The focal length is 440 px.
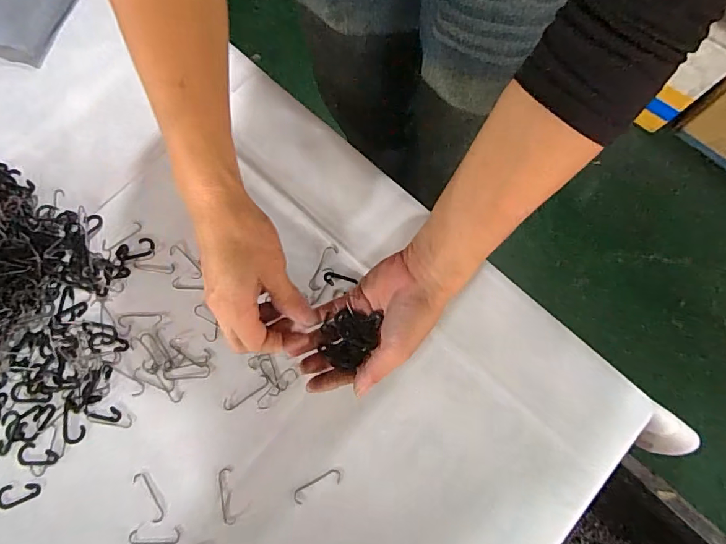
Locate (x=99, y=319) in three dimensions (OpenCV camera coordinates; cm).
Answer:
(-24.8, 4.4, 41.0)

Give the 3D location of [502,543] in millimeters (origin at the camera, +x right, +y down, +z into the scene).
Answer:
(114, 223, 373)

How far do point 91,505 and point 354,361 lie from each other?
0.253 m

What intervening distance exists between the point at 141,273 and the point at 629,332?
1.179 meters

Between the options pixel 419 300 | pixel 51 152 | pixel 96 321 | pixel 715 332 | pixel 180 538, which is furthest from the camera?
pixel 715 332

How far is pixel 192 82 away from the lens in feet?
0.848

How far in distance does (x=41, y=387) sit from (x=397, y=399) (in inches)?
12.61

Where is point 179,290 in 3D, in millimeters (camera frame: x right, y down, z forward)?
(-176, 17, 416)

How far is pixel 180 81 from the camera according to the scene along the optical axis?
25.8 cm

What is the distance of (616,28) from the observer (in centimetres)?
23.7

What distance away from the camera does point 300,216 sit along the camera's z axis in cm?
42.7

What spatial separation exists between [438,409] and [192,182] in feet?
0.908

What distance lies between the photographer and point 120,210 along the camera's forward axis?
43.3 cm

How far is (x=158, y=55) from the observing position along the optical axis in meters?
0.259

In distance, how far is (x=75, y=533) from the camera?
0.371 metres

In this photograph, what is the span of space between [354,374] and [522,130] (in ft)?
0.728

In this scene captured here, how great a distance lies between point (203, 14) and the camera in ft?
0.863

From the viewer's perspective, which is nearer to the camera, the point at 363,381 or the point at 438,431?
the point at 363,381

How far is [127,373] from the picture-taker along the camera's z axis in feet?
1.311

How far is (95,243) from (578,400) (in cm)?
47.5

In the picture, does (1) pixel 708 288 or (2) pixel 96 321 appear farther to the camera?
(1) pixel 708 288

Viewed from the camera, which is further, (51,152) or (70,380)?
(51,152)

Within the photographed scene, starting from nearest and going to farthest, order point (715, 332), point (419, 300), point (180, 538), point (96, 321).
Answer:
point (419, 300), point (180, 538), point (96, 321), point (715, 332)
